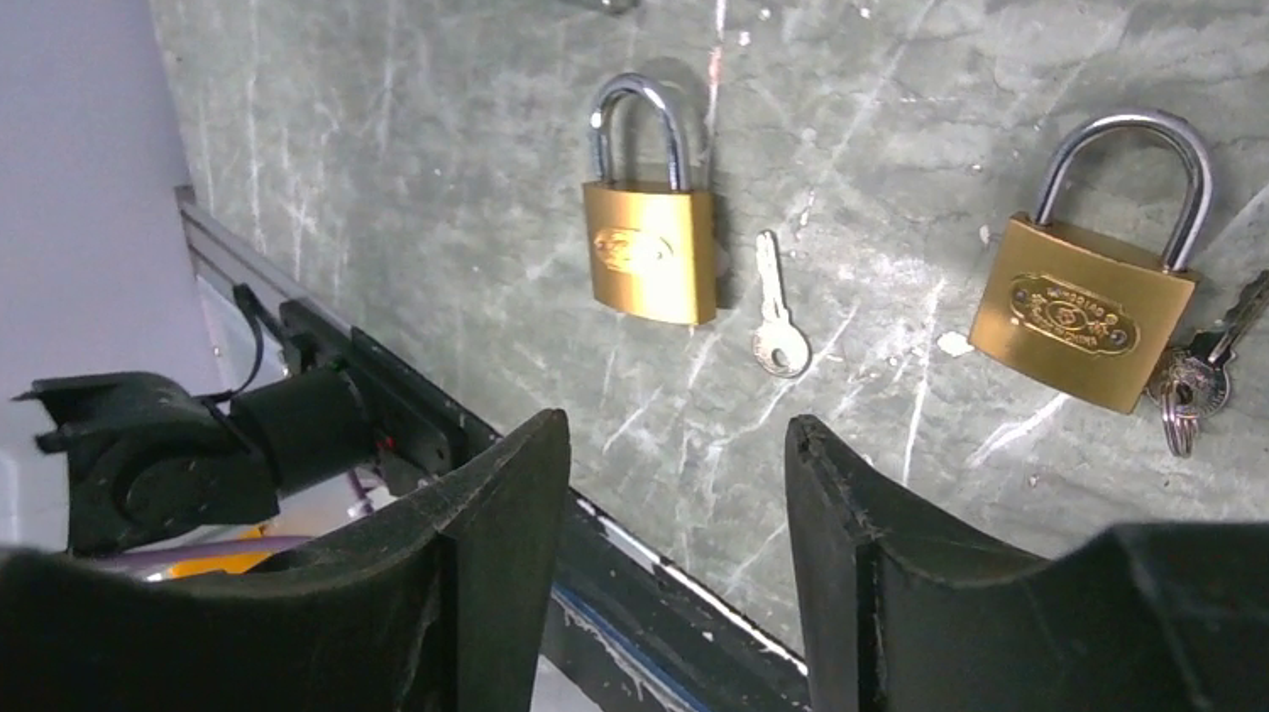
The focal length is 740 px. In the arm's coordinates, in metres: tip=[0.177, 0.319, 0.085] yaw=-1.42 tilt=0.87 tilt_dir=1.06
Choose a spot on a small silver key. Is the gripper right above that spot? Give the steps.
Small silver key: pixel (1193, 364)
Where the gripper would land: (866, 332)
Error right in the image ~ 0.075 m
Error up in the image ~ 0.013 m, after correcting for the viewing angle (in raw pixels, the point is below the landing spot)
Image right, in the arm's axes = (cos(yaw), sin(yaw)) = (cos(-1.42), sin(-1.42)) = (0.150, -0.989)
Image up, in the arm's axes = (-sin(yaw), cos(yaw)) = (0.989, 0.150)
Move = error right * image right + error up * image up = 0.075 * (0.150, -0.989) + 0.013 * (0.989, 0.150) = (0.024, -0.072) m
New position = tip + move = (0.177, 0.319) + (0.024, -0.072) = (0.201, 0.247) m
Distance to move = sqrt(0.024**2 + (-0.072)**2) = 0.076 m
Lined up (within 0.02 m)? 0.076 >= 0.02, so no
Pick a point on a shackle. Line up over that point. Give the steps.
Shackle: pixel (1159, 122)
Where the gripper would land: (866, 332)
Error right in the image ~ 0.061 m
Error up in the image ~ 0.060 m
Image right, in the arm's axes = (cos(yaw), sin(yaw)) = (cos(-1.42), sin(-1.42)) = (0.150, -0.989)
Image up, in the arm's axes = (-sin(yaw), cos(yaw)) = (0.989, 0.150)
Move = error right * image right + error up * image up = 0.061 * (0.150, -0.989) + 0.060 * (0.989, 0.150) = (0.068, -0.051) m
New position = tip + move = (0.177, 0.319) + (0.068, -0.051) = (0.245, 0.268) m
Distance to move = sqrt(0.068**2 + (-0.051)**2) = 0.085 m
Lined up already (within 0.02 m)? 0.085 >= 0.02, so no
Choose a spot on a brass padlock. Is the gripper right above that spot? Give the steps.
Brass padlock: pixel (1085, 296)
Where the gripper would land: (866, 332)
Error right in the image ~ 0.055 m
Error up in the image ~ 0.026 m
Image right, in the arm's axes = (cos(yaw), sin(yaw)) = (cos(-1.42), sin(-1.42)) = (0.150, -0.989)
Image up, in the arm's axes = (-sin(yaw), cos(yaw)) = (0.989, 0.150)
Move = error right * image right + error up * image up = 0.055 * (0.150, -0.989) + 0.026 * (0.989, 0.150) = (0.034, -0.050) m
New position = tip + move = (0.177, 0.319) + (0.034, -0.050) = (0.211, 0.269) m
Distance to move = sqrt(0.034**2 + (-0.050)**2) = 0.060 m
Lined up (within 0.02 m)? 0.060 >= 0.02, so no
